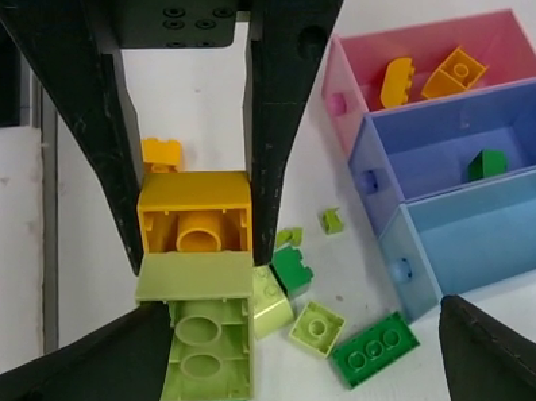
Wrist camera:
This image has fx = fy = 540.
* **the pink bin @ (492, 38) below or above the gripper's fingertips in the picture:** above
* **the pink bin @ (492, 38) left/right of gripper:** right
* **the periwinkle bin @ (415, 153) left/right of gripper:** right
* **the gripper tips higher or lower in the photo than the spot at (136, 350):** higher
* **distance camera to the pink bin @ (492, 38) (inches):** 19
